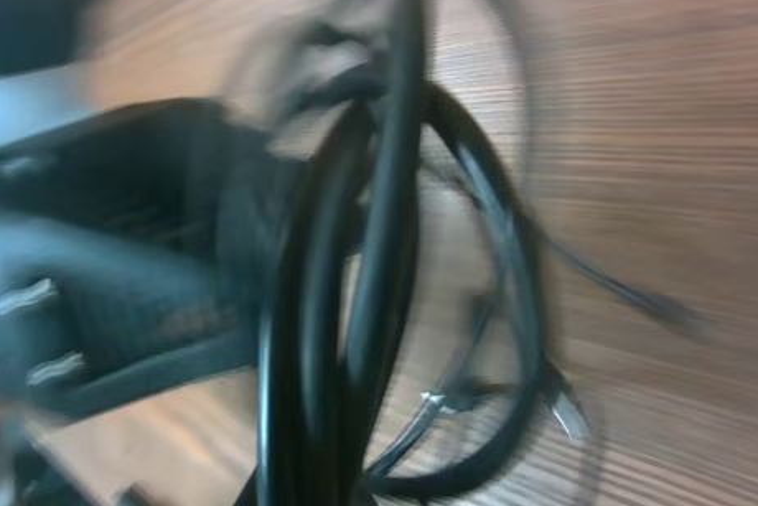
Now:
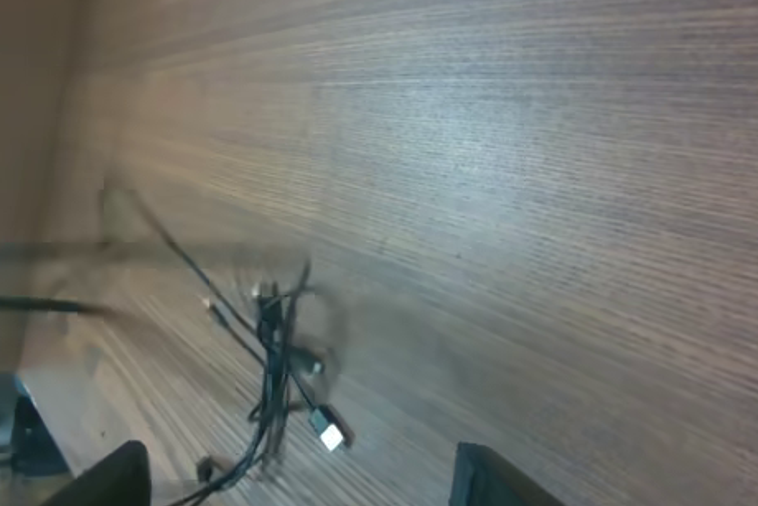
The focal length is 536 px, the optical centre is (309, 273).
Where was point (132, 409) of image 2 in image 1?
[158, 412]
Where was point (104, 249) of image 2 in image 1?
hidden
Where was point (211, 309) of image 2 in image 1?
hidden
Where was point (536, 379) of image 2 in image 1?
[636, 233]
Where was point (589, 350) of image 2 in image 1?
[693, 182]
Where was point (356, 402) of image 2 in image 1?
[424, 323]
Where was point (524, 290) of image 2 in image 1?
[601, 143]
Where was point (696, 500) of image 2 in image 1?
out of view
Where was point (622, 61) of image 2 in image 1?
out of view
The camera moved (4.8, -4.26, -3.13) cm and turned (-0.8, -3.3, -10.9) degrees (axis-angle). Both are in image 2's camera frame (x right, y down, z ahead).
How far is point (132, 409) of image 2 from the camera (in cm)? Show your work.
Same point in image 1: (158, 412)
Lens distortion: small
Corrected for the turn = (158, 412) rotated by (0.8, 3.3, 10.9) degrees = (169, 374)
Shift in x = 169 - 132 = 37 px
Pixels from centre = 169 - 309 = -140 px
Depth = (focal length × move right - pixels from centre × move ahead) / shift = (536 × 4.8 - (-140) × (-3.13)) / 37 = (2572.8 - 438.2) / 37 = 2134.6 / 37 = 57.7 cm
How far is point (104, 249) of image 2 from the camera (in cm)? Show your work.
Same point in image 1: hidden, so can't triangulate
Depth ≈ 66.0 cm
